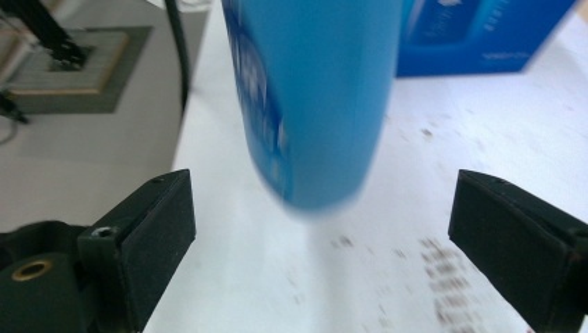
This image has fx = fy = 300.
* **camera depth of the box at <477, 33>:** 0.299 m
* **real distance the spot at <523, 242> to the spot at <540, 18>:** 0.325 m
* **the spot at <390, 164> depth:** 0.288 m
